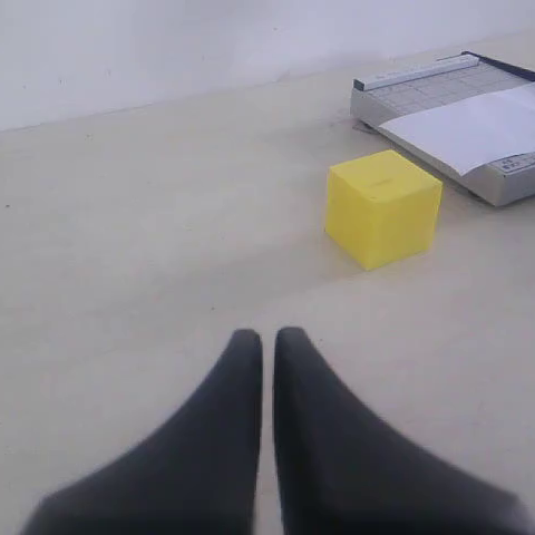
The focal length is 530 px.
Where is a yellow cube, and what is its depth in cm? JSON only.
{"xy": [383, 207], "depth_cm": 37.0}
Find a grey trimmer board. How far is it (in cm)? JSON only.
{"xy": [517, 178], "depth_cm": 44.7}
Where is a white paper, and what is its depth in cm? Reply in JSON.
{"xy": [501, 120], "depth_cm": 51.6}
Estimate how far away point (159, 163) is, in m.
0.537
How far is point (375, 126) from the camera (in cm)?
57.4
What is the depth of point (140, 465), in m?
0.071
